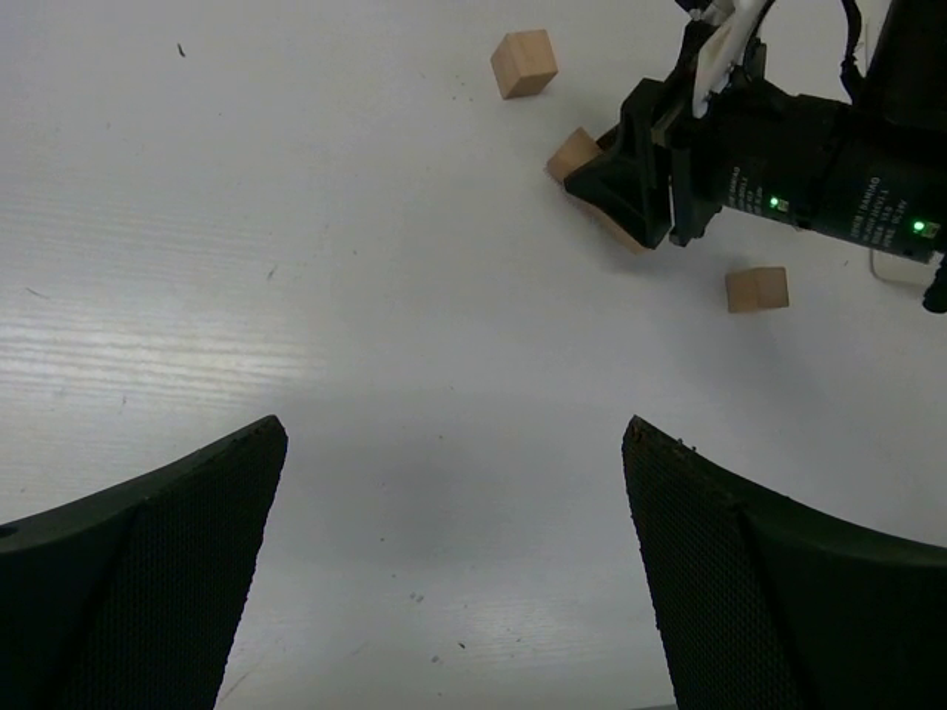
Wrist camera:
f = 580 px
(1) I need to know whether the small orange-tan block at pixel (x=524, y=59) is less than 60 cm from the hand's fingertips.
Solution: yes
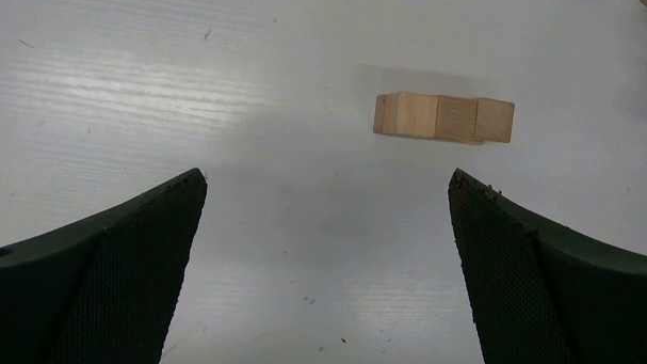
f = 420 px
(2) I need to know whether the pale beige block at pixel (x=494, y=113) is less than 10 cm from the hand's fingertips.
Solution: no
